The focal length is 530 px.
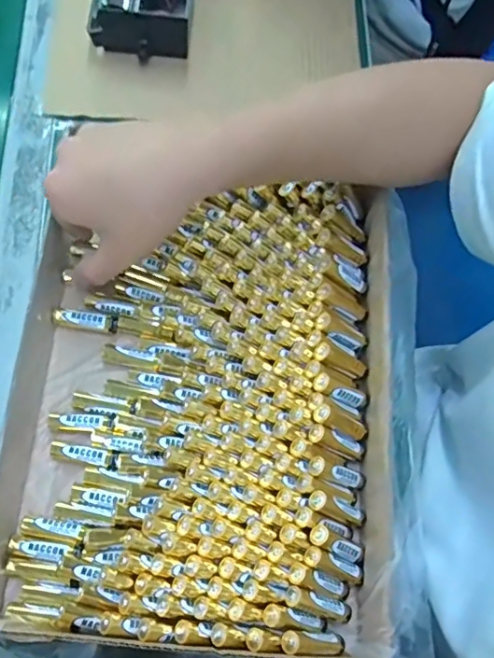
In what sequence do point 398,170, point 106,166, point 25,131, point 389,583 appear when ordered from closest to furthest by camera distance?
point 389,583
point 106,166
point 398,170
point 25,131

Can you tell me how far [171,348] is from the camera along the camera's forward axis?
410 millimetres

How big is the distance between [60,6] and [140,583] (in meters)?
0.552

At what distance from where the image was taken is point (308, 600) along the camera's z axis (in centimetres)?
32.2

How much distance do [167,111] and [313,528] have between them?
407 mm

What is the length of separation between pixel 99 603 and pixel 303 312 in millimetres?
252

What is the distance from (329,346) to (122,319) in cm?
16.0

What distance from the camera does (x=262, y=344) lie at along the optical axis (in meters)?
0.399

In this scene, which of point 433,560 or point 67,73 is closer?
point 433,560

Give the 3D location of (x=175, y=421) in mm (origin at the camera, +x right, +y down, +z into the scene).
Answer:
(-52, 67, 372)

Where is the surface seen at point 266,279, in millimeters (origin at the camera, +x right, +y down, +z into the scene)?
(14, -34, 425)

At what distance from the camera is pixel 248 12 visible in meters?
0.600

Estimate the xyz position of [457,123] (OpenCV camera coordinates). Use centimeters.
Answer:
(14.9, -14.2, 43.1)

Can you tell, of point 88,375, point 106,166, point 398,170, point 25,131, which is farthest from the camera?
point 25,131

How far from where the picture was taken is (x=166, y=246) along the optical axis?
1.445 feet

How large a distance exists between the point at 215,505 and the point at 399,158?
294 millimetres

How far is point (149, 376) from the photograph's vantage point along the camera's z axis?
398 mm

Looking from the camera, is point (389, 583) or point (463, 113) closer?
point (389, 583)

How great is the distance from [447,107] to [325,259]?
129mm

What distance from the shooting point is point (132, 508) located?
1.117ft

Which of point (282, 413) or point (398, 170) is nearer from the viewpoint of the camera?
point (282, 413)

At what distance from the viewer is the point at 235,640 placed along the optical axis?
0.995ft

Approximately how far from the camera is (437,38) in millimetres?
860
